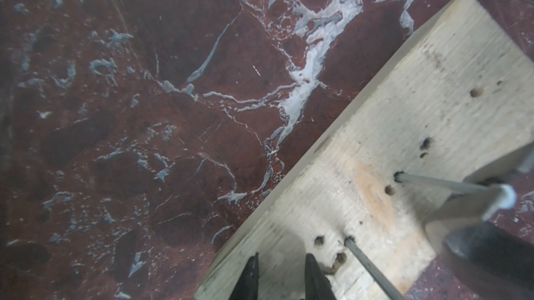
Operator: How far must the end effector travel sideways and vertically to aim directly at the wooden block? Measure in centimetres.
Robot: right by 9.2, up by 6.8
Operator: how far is the wooden block in front of gripper along the direction its pointing
Measure in centimetres. Just the number.
Robot: 4.1
